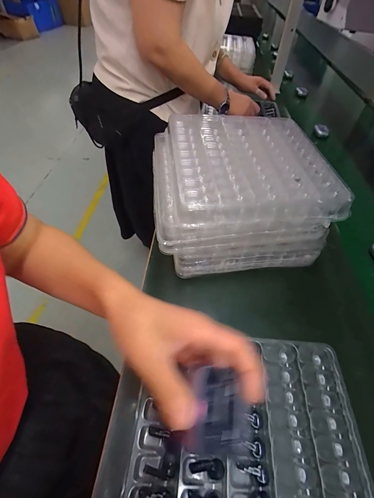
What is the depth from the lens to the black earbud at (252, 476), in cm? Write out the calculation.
Edge pixels: (231, 476), (269, 476)
True size parallel to the image plane: about 4.0 cm
Size in the image = 269 - 231 = 38 px
Focal length: about 250 px
Depth = focal length * true size / size in the image = 250 * 4.0 / 38 = 26.3 cm
